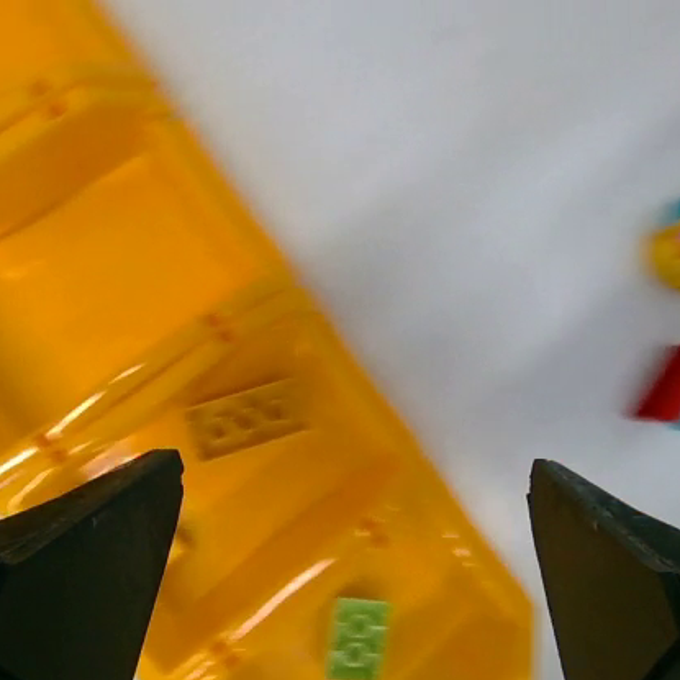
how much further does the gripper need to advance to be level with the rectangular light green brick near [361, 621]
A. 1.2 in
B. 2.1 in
B
